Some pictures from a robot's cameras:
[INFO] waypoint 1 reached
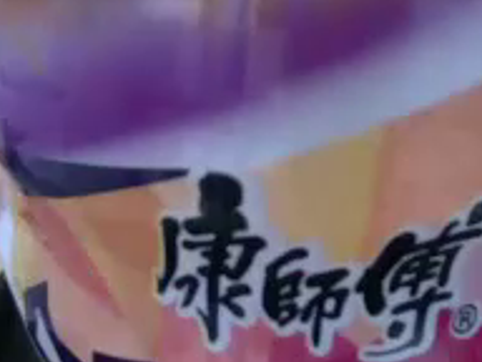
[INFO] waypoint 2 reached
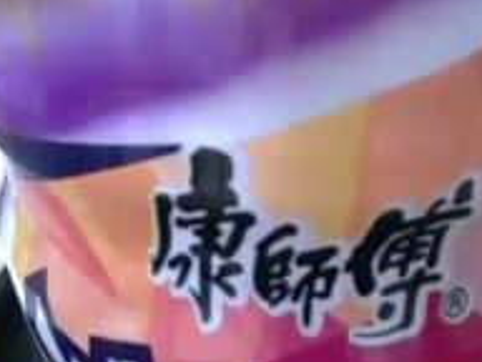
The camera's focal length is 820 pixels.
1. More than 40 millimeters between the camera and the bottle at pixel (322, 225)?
Yes
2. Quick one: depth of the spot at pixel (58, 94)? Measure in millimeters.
64 millimeters
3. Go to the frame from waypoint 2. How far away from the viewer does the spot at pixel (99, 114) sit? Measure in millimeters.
64 millimeters
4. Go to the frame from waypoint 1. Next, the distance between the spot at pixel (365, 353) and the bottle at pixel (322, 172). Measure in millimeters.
18 millimeters
